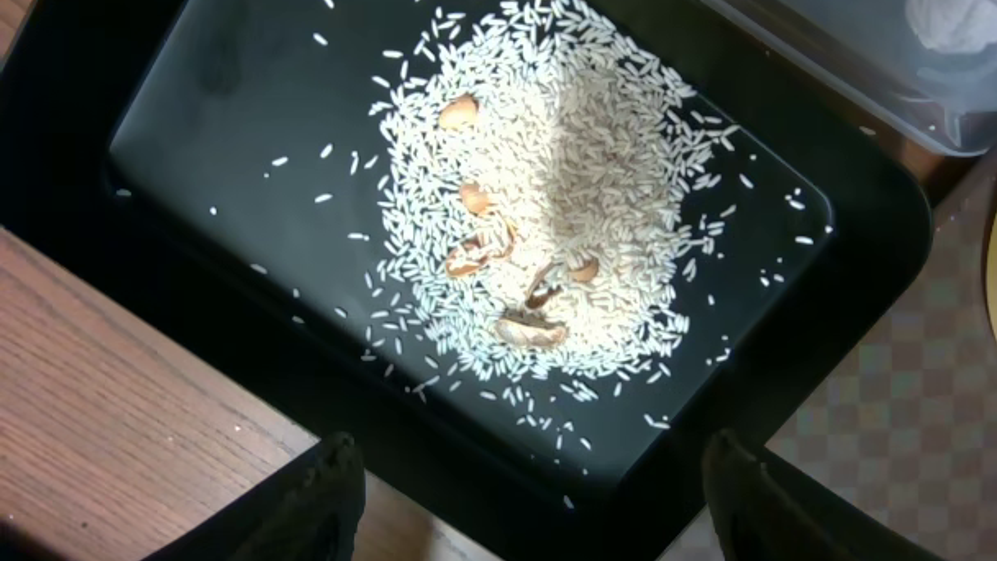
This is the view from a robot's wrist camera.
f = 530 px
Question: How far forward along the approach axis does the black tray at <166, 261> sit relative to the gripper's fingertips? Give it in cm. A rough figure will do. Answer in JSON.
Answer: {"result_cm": 11}

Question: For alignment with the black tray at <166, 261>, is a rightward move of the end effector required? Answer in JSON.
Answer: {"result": false}

